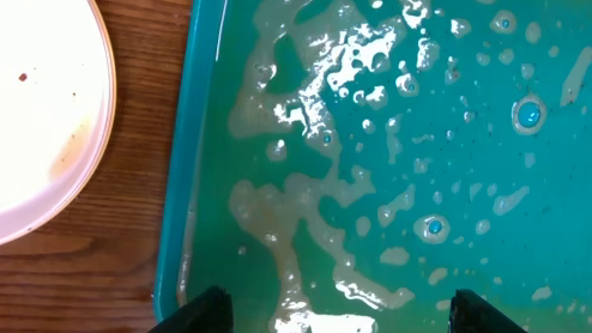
(1) From where the fingers are now, what move reaches the white plate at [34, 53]? Give all three directions. Reply in plain English.
Solution: Should be 15.7 cm to the left, 3.8 cm up and 13.2 cm forward.
